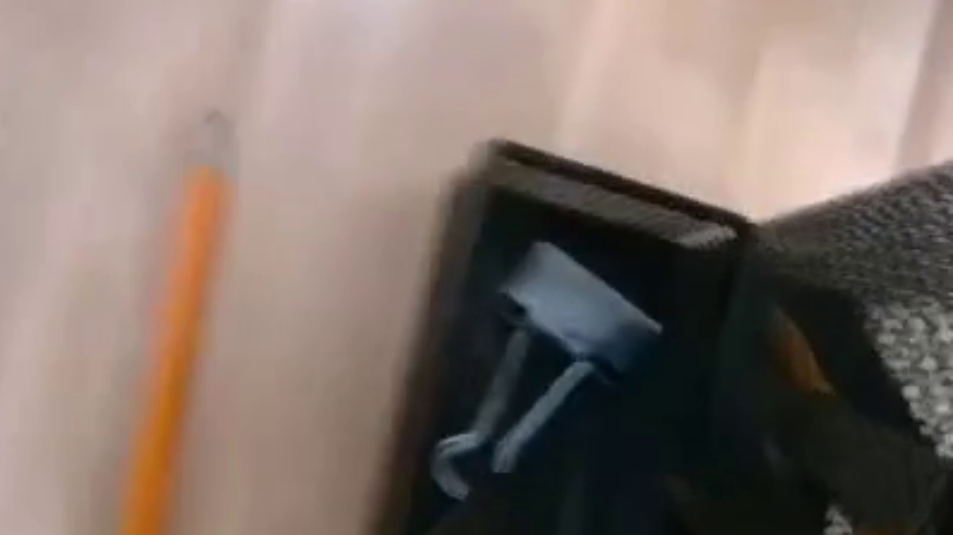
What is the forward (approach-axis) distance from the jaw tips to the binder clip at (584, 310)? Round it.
6 cm.
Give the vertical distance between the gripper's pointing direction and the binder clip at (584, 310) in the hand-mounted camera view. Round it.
Up: 1 cm.
